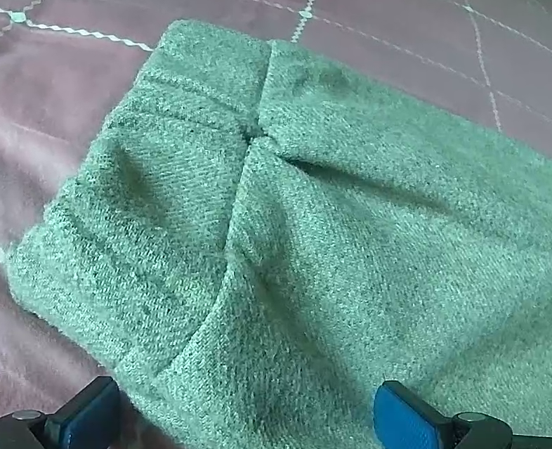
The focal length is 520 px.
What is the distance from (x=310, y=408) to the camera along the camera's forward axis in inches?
5.57

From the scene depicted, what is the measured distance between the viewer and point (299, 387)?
143mm

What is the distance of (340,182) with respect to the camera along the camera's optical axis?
0.20m

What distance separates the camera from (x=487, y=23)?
0.50 m

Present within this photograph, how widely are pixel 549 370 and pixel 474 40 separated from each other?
36.5 cm

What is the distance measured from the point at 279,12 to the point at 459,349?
11.32 inches

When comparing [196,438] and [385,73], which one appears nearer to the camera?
[196,438]

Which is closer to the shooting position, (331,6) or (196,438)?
(196,438)

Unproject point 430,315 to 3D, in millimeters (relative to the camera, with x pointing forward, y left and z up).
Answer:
(173, -53, -30)

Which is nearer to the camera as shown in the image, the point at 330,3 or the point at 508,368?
the point at 508,368

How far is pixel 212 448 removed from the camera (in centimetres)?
12.7

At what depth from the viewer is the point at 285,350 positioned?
14.6 cm

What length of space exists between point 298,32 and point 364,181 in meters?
0.20

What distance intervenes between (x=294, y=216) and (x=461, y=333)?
7.0cm

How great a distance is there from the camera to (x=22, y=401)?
13.0 cm

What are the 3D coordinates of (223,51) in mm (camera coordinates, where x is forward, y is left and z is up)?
(211, 21, 72)

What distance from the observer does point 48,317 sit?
0.14 metres

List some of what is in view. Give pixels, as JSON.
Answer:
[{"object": "pants", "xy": [355, 230]}]
